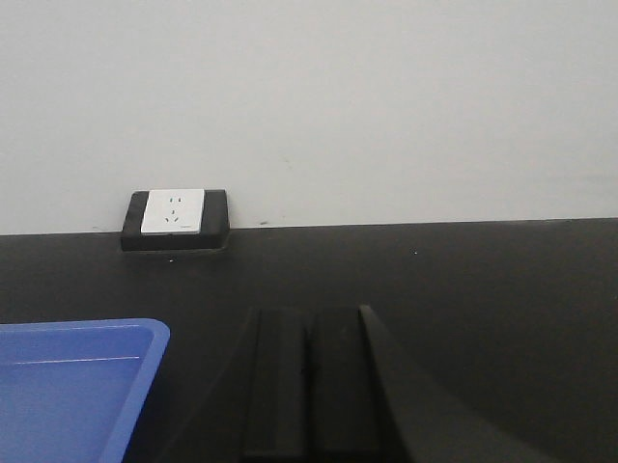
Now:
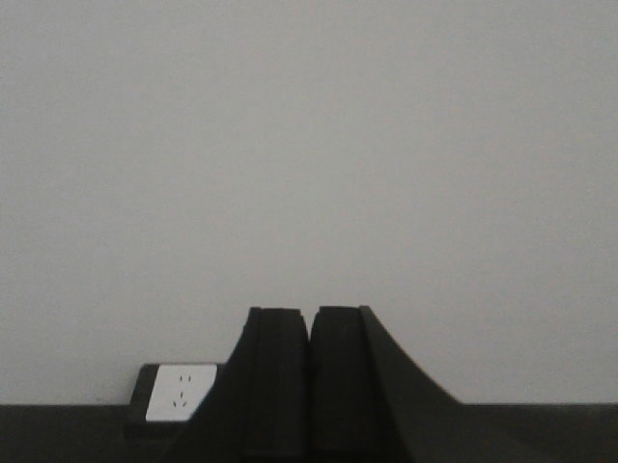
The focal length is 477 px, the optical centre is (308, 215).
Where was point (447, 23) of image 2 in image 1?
out of view
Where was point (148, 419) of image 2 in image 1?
[143, 231]
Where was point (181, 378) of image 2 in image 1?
[171, 200]
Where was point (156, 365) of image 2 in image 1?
[147, 191]
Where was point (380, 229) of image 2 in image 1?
[362, 50]
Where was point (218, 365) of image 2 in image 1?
[206, 191]
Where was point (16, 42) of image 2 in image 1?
out of view
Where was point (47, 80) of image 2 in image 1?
out of view
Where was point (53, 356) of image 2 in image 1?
[44, 185]
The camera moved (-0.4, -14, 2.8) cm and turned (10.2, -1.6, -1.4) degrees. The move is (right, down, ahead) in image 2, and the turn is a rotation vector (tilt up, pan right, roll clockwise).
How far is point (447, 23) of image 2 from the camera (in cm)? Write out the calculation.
In image 1: out of view, so can't triangulate
Estimated depth ≈ 70.1 cm
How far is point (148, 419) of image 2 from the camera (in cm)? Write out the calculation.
In image 1: (143, 231)
Lens distortion: small
Corrected for the turn = (143, 231) rotated by (-10.2, 1.6, 1.4) degrees = (153, 313)
Disparity in y = 313 − 419 = -106 px
Pixels from centre = 313 − 215 = 98 px
Depth = (focal length × move down − pixels from centre × move ahead) / disparity = (477 × (-14) − 98 × 2.8) / (-106) = (-6678 − 274.4) / (-106) = -6952.4 / (-106) = 65.6 cm
